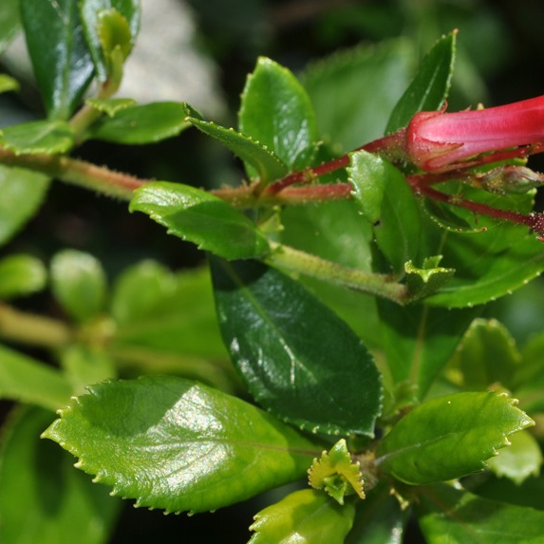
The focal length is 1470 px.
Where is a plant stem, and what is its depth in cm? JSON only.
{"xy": [335, 272], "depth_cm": 11.0}
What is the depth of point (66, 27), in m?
0.124
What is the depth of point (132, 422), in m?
0.104
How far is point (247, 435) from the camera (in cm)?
10.7
